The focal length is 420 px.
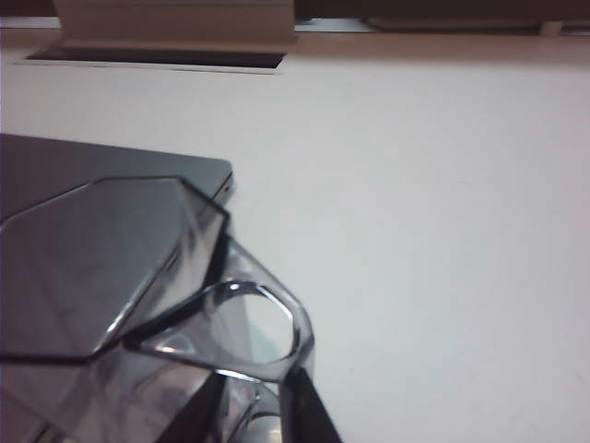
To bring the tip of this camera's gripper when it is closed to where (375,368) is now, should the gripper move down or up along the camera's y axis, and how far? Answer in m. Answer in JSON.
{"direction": "down", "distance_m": 0.034}

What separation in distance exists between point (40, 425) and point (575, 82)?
0.514m

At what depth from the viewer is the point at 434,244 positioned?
26.4 cm

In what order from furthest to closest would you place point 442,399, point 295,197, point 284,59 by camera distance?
point 284,59, point 295,197, point 442,399

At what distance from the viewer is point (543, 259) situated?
24.9cm

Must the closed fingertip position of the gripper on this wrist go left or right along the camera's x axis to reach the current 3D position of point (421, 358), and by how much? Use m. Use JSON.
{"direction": "right", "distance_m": 0.068}

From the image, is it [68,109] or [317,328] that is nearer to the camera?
[317,328]

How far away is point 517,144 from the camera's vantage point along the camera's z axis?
345mm

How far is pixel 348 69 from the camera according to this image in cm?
49.2

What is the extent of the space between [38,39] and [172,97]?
383 millimetres

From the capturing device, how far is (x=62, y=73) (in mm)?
544

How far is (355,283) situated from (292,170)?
12.8cm

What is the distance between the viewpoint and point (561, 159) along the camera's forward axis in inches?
12.80

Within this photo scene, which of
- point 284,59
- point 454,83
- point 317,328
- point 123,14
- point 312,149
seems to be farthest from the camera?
point 123,14

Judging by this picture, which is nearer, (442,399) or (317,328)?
(442,399)

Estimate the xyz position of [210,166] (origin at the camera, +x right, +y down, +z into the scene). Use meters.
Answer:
(-0.066, -0.040, 0.310)

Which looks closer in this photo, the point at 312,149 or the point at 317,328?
the point at 317,328

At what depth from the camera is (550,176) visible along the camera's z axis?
30.9cm

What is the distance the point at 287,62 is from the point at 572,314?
422 mm

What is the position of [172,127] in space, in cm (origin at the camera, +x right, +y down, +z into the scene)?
(-12.4, -9.0, 40.9)

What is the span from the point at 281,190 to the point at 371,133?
111 millimetres

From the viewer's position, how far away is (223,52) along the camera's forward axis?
0.570 m

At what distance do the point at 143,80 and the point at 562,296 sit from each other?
18.89 inches

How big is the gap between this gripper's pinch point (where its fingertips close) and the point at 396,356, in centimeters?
12.8

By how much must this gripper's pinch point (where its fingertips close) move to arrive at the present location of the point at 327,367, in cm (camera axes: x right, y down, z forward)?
(2.2, 3.5, 10.9)

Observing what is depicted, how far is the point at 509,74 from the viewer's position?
45.1 centimetres

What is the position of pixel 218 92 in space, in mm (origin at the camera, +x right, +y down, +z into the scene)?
(-90, -141, 465)
